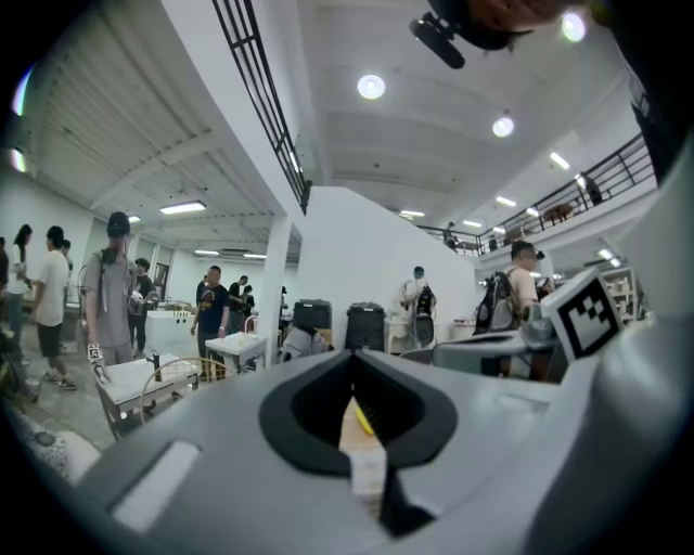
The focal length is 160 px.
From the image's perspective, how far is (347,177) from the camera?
6.18 metres

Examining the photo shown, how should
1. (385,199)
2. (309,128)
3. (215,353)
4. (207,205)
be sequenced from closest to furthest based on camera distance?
(215,353) → (207,205) → (309,128) → (385,199)

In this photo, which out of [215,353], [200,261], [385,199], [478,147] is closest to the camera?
[215,353]

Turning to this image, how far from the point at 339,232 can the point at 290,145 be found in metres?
1.92

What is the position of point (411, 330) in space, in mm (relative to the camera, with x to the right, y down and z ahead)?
(1125, 1053, 2703)

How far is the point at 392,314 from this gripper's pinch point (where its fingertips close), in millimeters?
3197

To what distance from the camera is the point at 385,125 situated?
12.373 ft

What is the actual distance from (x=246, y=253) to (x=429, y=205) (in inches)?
323.24

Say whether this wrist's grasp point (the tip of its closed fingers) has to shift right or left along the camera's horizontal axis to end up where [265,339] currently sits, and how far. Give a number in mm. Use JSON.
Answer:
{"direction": "left", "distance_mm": 1156}

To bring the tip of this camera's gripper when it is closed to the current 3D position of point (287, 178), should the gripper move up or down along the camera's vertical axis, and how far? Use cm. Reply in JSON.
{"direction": "up", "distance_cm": 168.2}

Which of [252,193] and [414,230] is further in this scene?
[414,230]

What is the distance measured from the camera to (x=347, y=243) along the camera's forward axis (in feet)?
10.93

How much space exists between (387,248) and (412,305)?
1264mm

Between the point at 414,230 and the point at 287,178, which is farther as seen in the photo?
the point at 414,230

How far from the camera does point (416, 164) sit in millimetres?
5035

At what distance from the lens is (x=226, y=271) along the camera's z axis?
4993mm

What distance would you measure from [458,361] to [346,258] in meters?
3.15

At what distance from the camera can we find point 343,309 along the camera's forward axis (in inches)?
121.36

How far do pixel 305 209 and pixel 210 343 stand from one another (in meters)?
3.13

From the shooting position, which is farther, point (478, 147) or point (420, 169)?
point (420, 169)

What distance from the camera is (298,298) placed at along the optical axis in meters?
3.07

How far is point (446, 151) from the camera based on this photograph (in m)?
4.21

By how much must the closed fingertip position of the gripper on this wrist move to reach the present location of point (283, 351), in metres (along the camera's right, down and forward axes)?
(-0.615, 0.705, 1.270)

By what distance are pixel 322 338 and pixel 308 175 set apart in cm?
608.5

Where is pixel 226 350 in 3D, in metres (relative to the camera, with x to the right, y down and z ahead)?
(-1.274, 0.833, 1.369)

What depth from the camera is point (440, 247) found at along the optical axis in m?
3.49

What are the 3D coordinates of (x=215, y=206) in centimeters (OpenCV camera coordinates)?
(-250.9, -122.3, 245.7)
